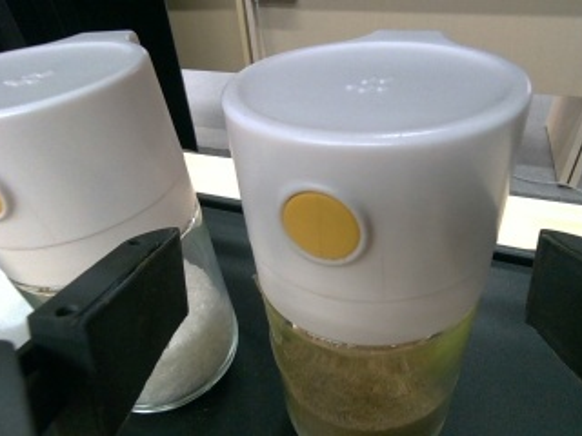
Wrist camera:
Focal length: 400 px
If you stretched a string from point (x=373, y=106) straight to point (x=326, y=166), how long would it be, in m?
0.016 meters.
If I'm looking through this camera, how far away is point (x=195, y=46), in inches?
64.3 inches.
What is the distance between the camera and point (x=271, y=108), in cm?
7.1 centimeters.
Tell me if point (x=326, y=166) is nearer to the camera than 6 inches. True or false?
True.
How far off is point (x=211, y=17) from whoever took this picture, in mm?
1526 millimeters.
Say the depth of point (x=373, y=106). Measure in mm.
68 millimeters.
